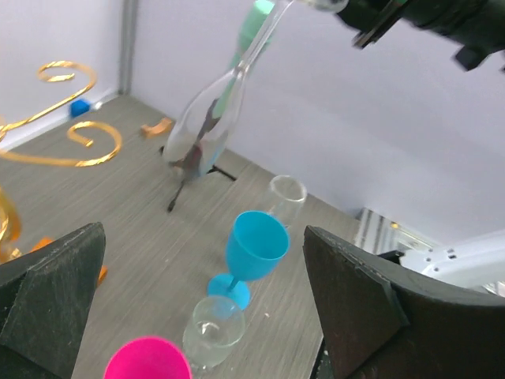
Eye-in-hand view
> Left or right: which lateral move takes the gripper away from the pink cup at pixel [147, 358]?
right
> Can you tell me if the pink cup at pixel [147, 358] is right or left of the blue plastic goblet at pixel [259, 241] in this shot?
left
> On screen, must the pink cup at pixel [147, 358] move down or up to reach the blue plastic goblet at pixel [259, 241]?
up
